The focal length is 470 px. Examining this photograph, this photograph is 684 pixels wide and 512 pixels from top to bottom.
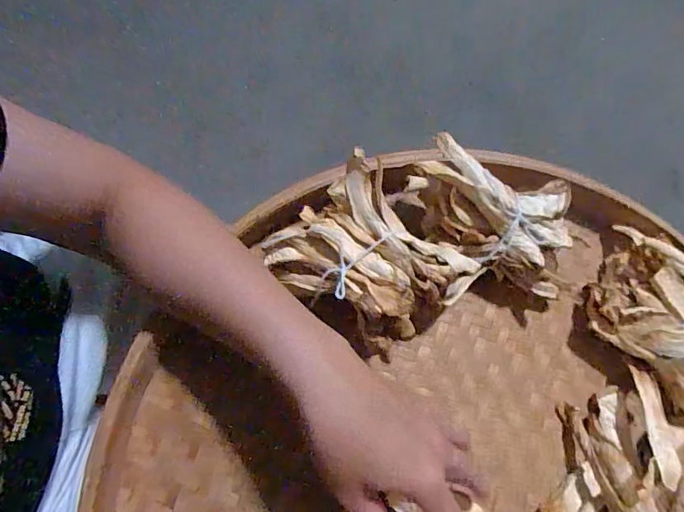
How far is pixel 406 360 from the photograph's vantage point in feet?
1.322

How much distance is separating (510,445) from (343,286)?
0.201 metres

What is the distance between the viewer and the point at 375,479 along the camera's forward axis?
280 mm

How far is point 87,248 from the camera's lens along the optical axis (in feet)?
1.022

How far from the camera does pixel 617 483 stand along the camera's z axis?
366 millimetres

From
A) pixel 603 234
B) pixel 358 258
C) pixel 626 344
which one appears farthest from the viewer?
pixel 603 234

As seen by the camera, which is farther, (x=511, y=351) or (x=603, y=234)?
(x=603, y=234)

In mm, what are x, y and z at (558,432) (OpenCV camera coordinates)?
(184, 151, 398)

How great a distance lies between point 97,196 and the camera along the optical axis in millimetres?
305

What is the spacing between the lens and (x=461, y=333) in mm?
419

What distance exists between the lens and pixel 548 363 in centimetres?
42.2

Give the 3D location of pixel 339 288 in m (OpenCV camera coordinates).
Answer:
(-0.002, 0.024, 0.340)

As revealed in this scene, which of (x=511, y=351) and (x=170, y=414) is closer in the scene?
(x=170, y=414)

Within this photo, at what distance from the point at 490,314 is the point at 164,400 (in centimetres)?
29.0

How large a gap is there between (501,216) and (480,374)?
139 millimetres

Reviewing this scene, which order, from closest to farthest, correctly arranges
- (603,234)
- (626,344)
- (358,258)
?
(358,258) < (626,344) < (603,234)

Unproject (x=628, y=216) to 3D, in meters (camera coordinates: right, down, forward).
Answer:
(0.279, -0.038, 0.454)

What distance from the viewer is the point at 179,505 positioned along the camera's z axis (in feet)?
1.209

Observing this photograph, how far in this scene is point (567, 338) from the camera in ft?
1.428

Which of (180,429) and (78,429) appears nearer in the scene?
(180,429)

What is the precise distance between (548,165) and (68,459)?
0.514 meters

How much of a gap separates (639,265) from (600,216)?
0.076 m

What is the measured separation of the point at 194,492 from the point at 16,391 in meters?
0.152
